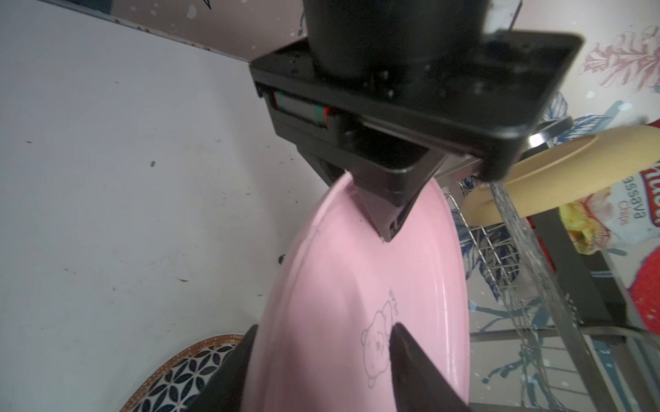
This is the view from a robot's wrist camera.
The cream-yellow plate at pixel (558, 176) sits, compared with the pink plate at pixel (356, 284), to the right in the photo.
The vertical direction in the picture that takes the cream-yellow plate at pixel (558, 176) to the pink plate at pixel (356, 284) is down.
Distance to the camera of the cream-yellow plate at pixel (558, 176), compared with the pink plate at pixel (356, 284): farther.
